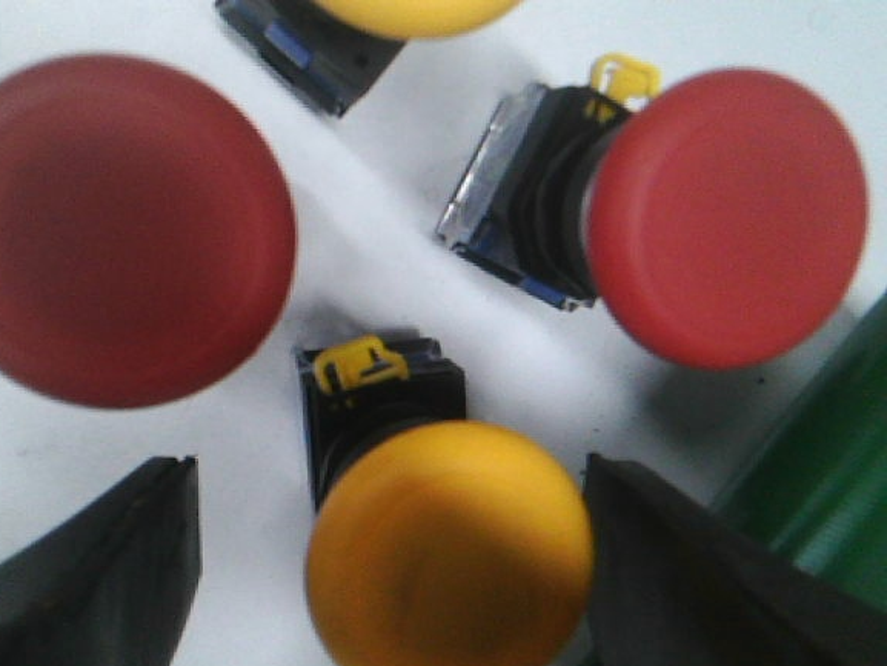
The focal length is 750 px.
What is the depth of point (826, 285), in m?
0.099
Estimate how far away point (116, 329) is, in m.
0.082
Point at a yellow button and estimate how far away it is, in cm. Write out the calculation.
Location: (451, 554)
Edges: (308, 566), (591, 566)
Size in pixels = 591 - 308 = 283 px
Real size ≈ 3.8 cm
Distance = focal length · real size / size in pixels = 750 · 3.8 / 283 = 10.1 cm
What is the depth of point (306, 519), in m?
0.170
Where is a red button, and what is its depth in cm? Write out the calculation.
Location: (109, 226)
Edges: (109, 56), (109, 405)
Size in pixels = 405 - 56 = 349 px
Real size ≈ 3.7 cm
Distance = focal length · real size / size in pixels = 750 · 3.7 / 349 = 8.0 cm
